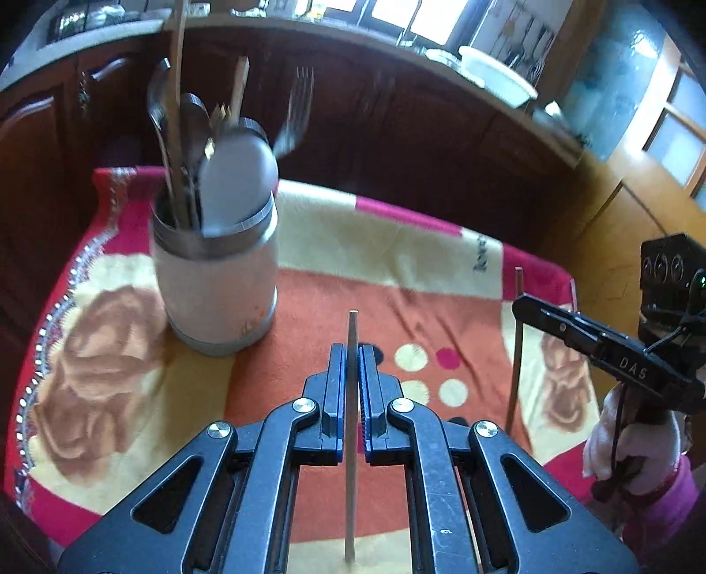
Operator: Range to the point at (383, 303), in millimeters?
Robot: 305 mm
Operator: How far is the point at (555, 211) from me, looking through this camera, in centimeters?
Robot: 94.2 cm
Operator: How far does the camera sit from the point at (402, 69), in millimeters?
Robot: 636 mm
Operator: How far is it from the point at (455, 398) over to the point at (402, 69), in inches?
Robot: 35.1 in
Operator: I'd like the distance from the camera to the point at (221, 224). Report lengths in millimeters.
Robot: 157 mm
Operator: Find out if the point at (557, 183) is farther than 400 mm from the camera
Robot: yes
